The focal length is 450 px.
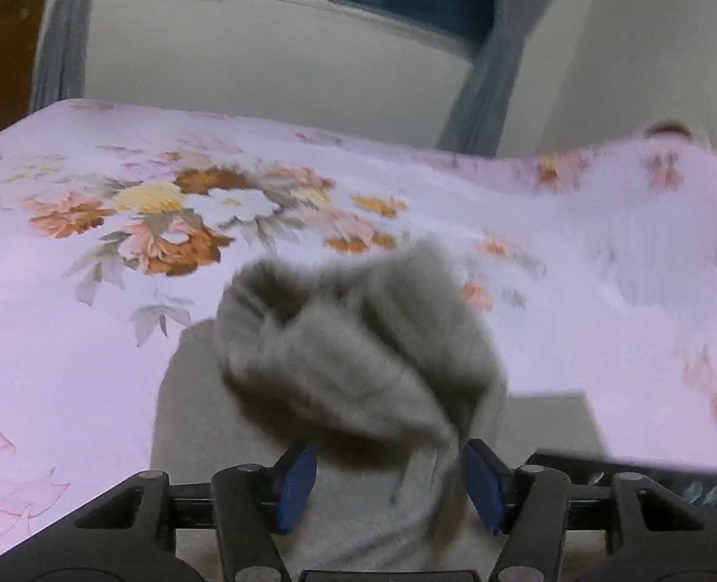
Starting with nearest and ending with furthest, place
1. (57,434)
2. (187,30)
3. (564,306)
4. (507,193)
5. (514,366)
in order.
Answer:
(57,434), (514,366), (564,306), (507,193), (187,30)

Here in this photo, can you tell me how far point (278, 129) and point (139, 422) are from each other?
3.259 feet

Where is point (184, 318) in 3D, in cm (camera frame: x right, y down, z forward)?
(-15.0, 2.1, 36.7)

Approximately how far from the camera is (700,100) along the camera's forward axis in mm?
1132

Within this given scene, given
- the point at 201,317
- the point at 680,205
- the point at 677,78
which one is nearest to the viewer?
the point at 201,317

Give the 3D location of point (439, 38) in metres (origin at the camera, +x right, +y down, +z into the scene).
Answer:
(0.343, -1.163, 1.792)

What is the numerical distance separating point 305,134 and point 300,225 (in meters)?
0.632

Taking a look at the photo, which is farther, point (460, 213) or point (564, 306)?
point (460, 213)

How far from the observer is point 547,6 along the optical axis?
1.658m

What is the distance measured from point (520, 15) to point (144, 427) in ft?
6.977

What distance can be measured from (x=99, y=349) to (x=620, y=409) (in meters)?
0.510

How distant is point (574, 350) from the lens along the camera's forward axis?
49.9 cm

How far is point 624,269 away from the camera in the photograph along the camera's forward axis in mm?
726

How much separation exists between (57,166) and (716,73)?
186.3cm

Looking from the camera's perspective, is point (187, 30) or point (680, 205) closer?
point (680, 205)

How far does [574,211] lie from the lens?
0.885 metres

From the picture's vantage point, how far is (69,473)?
212mm

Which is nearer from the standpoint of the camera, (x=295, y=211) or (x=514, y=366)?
(x=514, y=366)

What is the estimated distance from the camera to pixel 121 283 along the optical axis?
1.273ft

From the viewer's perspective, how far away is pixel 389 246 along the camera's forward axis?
1.957 ft

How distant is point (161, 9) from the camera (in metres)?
1.466

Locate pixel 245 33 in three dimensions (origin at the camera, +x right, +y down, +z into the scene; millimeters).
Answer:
(-481, -1085, 1611)

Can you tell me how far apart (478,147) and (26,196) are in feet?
6.079
